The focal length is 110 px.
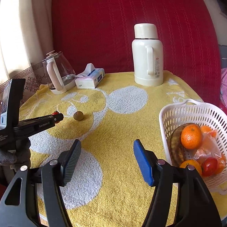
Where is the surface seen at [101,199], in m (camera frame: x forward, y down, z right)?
(0.129, 0.136, -0.017)

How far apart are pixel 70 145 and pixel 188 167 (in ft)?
0.76

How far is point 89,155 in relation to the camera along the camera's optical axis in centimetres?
20.1

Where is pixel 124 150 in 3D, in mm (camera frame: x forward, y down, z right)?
(199, 72, 23)

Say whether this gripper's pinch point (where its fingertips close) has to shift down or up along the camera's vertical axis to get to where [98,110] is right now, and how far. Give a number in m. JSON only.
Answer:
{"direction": "up", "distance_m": 0.048}

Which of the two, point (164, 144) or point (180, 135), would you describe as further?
point (180, 135)

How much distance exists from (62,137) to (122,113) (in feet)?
0.55

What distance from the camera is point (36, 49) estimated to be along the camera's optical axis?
63.2 cm

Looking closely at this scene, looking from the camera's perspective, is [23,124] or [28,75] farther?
[28,75]

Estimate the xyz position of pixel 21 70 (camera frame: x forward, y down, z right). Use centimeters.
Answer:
(54.4, -33.6, -70.2)

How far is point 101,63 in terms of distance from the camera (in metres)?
0.89

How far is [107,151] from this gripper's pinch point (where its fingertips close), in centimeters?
8.3

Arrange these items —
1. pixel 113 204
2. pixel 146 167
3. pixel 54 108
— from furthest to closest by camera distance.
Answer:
pixel 54 108, pixel 113 204, pixel 146 167

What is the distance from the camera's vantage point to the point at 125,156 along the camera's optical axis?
0.19 m

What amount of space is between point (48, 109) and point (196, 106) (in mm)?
450

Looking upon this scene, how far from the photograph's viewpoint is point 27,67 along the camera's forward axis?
57.3cm

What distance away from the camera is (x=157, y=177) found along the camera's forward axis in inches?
2.65

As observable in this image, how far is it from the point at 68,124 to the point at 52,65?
0.818 feet

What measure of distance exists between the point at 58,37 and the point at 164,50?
3.407 ft

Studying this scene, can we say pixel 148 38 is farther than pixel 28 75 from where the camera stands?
No

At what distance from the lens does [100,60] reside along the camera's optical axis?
876 millimetres

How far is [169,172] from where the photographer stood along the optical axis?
0.207ft

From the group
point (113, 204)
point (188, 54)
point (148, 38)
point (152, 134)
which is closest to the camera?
point (113, 204)

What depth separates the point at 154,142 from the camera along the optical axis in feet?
0.67

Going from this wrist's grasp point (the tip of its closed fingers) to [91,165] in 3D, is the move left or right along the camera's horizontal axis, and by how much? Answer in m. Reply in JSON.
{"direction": "left", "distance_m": 0.034}

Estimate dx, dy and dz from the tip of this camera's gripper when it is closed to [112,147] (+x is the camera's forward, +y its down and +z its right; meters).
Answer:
(0.080, 0.030, 0.006)

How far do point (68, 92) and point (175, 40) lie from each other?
3.047 feet
